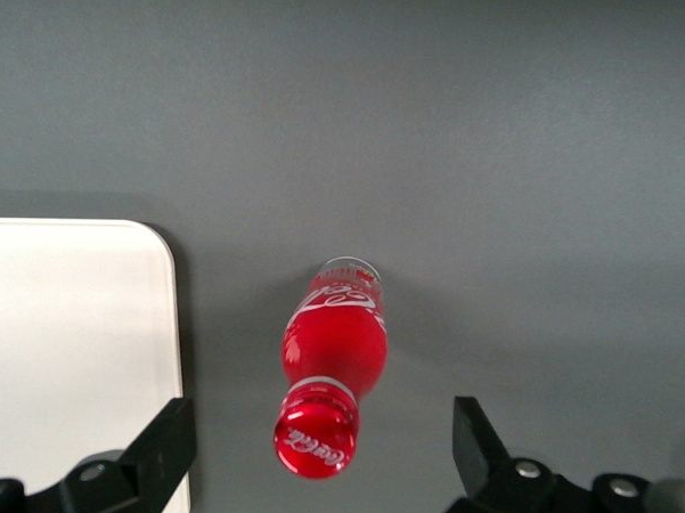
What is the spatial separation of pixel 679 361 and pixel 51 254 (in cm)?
46.9

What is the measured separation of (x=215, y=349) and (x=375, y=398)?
126 millimetres

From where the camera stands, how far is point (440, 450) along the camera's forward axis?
1.103ft

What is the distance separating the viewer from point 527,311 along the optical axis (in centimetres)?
31.6

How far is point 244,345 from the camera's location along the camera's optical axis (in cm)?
33.0

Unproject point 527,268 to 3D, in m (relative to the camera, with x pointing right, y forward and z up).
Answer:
(0.132, 0.311, -0.009)

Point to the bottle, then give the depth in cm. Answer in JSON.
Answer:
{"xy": [332, 358], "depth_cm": 18.2}

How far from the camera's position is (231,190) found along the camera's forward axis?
31.1 cm

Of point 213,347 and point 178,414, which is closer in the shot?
point 178,414

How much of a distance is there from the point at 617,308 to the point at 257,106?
0.294 metres

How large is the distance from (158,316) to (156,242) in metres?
0.056

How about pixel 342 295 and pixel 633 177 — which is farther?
pixel 633 177

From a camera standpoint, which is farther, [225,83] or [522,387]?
[522,387]

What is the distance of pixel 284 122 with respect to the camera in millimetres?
302

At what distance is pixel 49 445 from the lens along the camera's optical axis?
348 millimetres

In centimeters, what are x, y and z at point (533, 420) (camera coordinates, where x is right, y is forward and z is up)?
(14.5, 32.9, -12.4)

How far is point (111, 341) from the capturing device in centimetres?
33.1

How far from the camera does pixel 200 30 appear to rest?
294mm
